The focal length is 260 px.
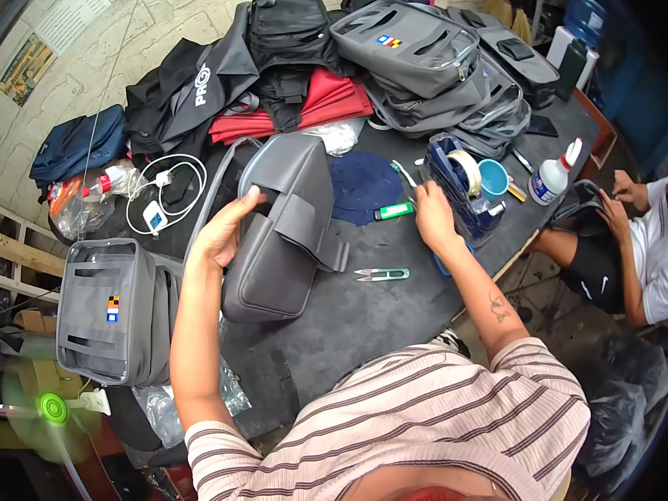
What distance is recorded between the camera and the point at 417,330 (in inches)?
17.35

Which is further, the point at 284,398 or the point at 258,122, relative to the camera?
the point at 258,122

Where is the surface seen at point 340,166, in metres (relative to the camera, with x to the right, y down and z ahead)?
(0.018, -0.190, 0.562)

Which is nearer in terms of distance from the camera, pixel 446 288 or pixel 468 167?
pixel 468 167

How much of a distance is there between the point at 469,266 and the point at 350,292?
22.2 centimetres

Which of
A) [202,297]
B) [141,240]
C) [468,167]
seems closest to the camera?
[202,297]

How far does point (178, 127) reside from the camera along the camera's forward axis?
523mm

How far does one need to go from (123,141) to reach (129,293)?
57.7 cm

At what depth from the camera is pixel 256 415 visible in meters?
0.428

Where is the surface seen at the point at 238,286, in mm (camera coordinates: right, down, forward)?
(-113, 44, 290)

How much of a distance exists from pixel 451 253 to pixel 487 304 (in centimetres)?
10.2

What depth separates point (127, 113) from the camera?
558 mm

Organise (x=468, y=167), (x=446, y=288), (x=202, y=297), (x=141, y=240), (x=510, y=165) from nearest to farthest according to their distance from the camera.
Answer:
(x=202, y=297) → (x=468, y=167) → (x=446, y=288) → (x=510, y=165) → (x=141, y=240)

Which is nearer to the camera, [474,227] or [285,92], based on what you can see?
[474,227]

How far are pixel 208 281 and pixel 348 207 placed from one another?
0.322 metres

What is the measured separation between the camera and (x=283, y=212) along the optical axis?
0.309 meters

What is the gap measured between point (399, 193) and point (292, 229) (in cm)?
29.9

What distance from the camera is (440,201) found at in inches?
16.11

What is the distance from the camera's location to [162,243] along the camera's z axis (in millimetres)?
571

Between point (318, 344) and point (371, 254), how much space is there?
20.0 cm

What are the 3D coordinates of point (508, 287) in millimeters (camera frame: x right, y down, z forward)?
(961, 200, 1163)

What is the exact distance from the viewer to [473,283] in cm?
35.9

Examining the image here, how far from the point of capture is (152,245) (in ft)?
1.882
